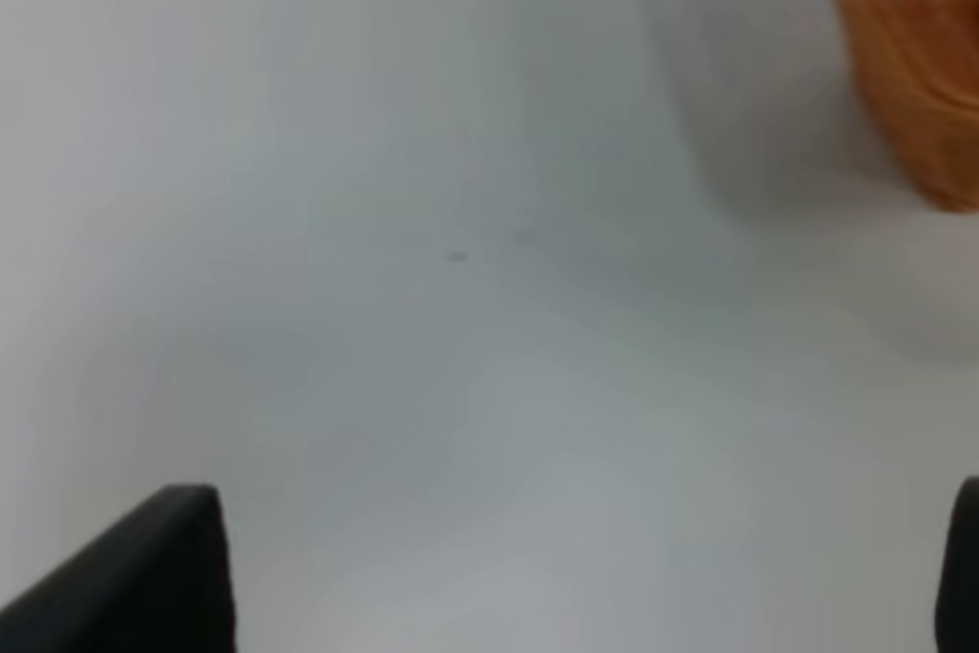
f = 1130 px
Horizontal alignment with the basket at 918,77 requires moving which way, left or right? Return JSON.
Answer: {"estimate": "right"}
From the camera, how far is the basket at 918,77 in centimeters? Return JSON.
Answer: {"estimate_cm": 43.1}
